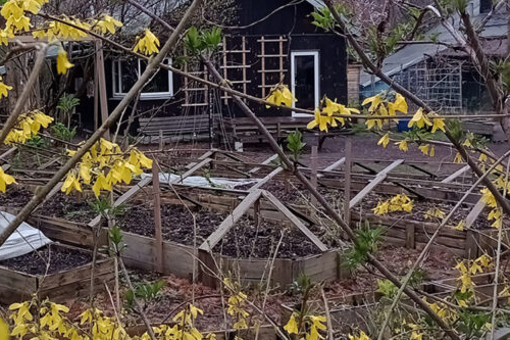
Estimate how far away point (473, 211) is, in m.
6.301
